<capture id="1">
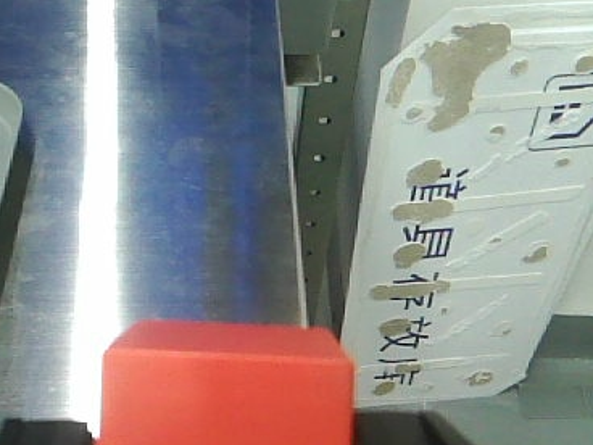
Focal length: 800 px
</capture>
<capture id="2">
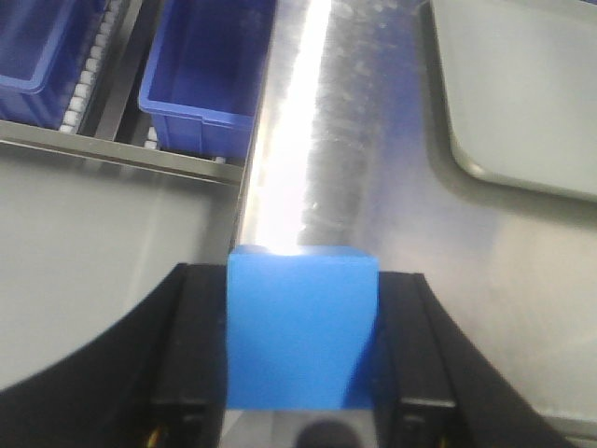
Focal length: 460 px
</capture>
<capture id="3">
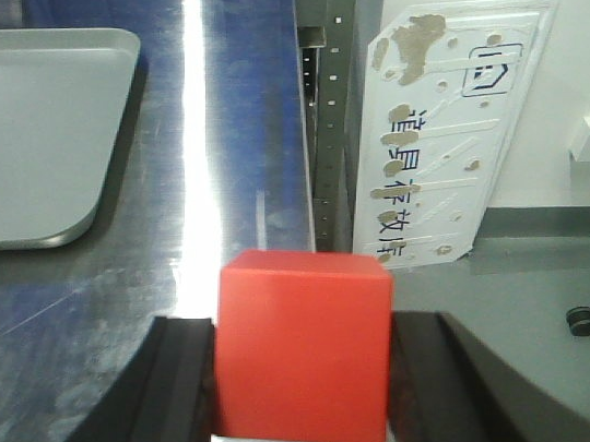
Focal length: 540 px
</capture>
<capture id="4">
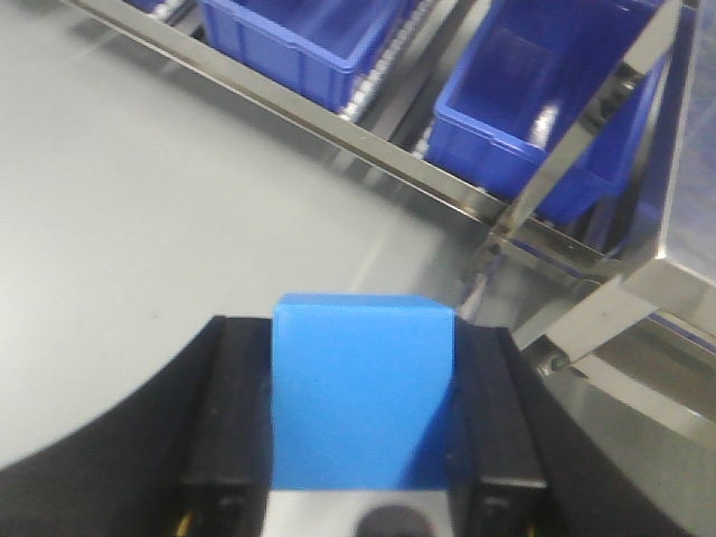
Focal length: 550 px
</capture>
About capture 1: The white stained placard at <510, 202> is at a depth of ninety-eight centimetres.
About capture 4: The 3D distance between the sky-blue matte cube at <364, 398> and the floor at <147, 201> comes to one hundred eighteen centimetres.
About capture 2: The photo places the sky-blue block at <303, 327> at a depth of ten centimetres.
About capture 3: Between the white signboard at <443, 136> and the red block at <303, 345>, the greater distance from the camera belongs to the white signboard.
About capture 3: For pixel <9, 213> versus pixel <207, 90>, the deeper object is pixel <207, 90>.
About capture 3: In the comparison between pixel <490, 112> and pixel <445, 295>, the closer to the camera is pixel <490, 112>.
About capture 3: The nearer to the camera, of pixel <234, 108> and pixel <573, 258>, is pixel <234, 108>.
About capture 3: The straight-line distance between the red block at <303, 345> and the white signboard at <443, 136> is ninety-eight centimetres.
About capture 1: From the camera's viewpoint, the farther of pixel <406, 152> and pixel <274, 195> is pixel <406, 152>.
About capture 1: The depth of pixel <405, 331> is one hundred eleven centimetres.
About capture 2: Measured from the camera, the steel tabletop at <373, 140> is thirty-two centimetres away.
